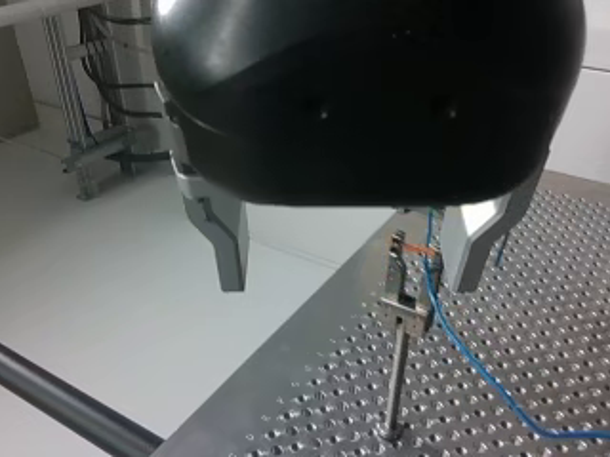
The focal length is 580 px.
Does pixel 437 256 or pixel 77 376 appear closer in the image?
pixel 437 256

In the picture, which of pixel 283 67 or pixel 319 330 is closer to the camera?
pixel 283 67

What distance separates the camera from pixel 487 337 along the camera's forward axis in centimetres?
51.3

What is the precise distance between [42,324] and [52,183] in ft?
2.880

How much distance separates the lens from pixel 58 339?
1553 millimetres

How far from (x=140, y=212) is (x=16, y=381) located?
1667mm

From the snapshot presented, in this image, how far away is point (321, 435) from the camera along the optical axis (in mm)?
421

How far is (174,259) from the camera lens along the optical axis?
6.136 ft

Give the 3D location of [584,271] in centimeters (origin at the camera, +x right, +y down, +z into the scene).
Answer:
(28.9, 4.5, 60.3)

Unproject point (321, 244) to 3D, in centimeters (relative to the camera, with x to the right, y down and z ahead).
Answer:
(5.0, 5.0, 178.5)

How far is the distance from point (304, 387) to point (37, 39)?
2500 millimetres

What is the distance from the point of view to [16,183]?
90.69 inches

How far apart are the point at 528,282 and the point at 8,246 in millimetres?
1806

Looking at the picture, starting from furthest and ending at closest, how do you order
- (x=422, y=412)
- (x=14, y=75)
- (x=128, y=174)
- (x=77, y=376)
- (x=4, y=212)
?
(x=14, y=75), (x=128, y=174), (x=4, y=212), (x=77, y=376), (x=422, y=412)

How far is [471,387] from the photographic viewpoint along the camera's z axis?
0.463 m

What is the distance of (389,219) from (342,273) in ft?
0.411

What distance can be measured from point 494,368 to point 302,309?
0.176m

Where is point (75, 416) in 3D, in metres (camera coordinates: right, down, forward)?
(-0.187, 0.153, 0.471)

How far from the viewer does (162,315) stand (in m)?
1.642

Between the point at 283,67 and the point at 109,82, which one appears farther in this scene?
the point at 109,82

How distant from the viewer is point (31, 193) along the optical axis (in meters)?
2.234

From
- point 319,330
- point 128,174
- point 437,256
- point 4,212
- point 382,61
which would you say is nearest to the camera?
point 382,61

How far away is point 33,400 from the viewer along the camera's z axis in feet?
1.615
